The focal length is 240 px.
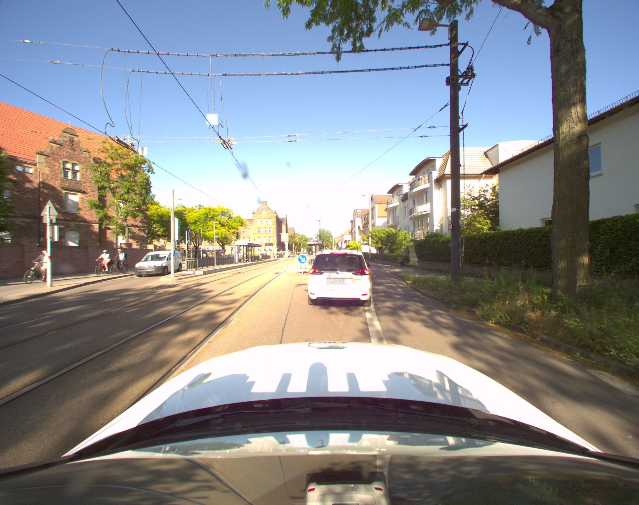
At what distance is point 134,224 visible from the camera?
122 feet

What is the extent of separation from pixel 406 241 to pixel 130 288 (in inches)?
1076

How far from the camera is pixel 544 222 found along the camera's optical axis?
1372cm

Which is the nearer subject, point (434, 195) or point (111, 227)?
point (434, 195)

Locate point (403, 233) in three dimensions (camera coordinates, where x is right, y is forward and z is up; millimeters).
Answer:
(9577, 28801, 2033)

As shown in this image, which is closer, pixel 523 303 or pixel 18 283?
pixel 523 303

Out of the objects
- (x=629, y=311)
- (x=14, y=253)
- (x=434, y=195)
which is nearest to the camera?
(x=629, y=311)

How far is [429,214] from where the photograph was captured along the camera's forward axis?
25790 mm

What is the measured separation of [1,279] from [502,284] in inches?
960

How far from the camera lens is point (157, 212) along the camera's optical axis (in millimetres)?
55312

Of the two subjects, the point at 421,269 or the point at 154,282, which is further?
the point at 421,269

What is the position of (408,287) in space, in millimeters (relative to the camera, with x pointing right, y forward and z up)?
(3722, 10501, -1598)

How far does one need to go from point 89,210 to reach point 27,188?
5.90 m

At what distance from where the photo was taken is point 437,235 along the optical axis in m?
18.8

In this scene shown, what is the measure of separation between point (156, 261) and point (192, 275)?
3.45m

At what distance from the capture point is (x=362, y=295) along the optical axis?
20.5ft

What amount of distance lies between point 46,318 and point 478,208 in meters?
23.7

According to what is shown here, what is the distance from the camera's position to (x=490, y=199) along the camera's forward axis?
19.6 m

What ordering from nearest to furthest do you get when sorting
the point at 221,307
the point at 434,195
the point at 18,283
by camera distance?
the point at 221,307 < the point at 18,283 < the point at 434,195

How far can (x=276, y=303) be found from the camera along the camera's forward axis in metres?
7.22

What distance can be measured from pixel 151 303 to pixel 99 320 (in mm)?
1848

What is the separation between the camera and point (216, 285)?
458 inches

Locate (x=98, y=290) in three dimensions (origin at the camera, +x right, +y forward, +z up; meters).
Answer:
(-10.08, 10.70, -1.75)
